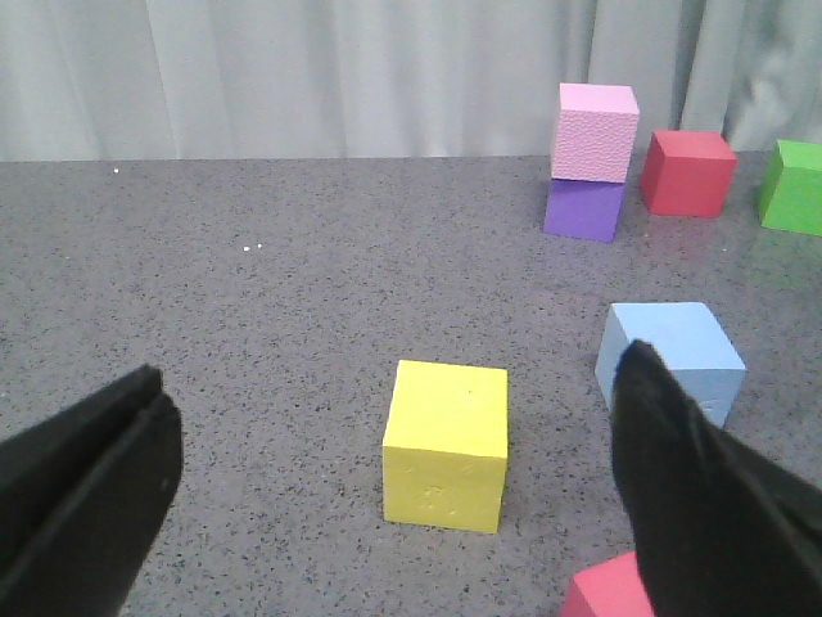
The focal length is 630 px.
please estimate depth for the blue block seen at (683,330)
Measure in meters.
Approximately 0.372 m.
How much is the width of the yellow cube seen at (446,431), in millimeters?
Approximately 59 mm.
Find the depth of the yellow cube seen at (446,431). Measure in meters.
Approximately 0.309 m.
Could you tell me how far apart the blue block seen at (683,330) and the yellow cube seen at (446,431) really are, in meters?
Approximately 0.162 m.
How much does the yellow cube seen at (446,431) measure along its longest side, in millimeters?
Approximately 83 mm.
